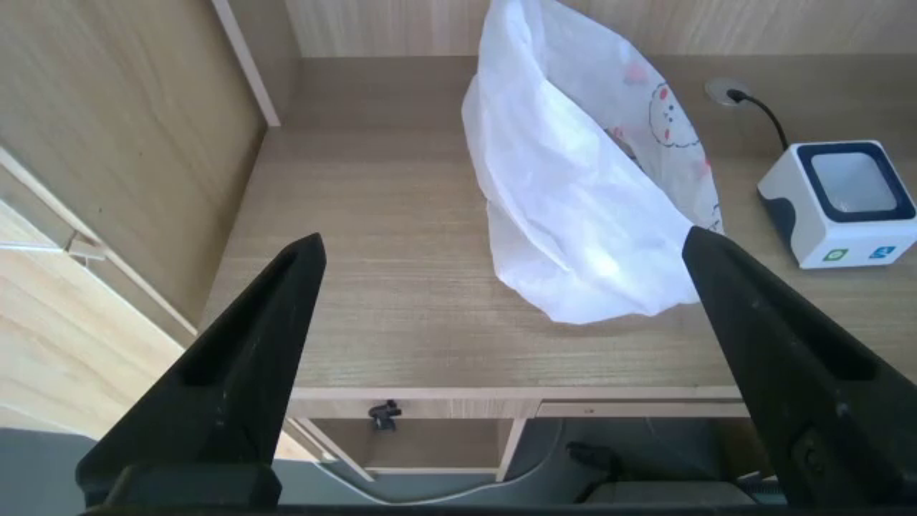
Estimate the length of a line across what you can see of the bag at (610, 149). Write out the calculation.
Physical size ~ 22.0 cm
Edge pixels: (477, 178), (695, 131)
Size in the image = sqrt((695 - 477)**2 + (178 - 131)**2) = 223 px
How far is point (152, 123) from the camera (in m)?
0.400
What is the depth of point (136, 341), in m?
0.473
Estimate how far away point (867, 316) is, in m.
0.429
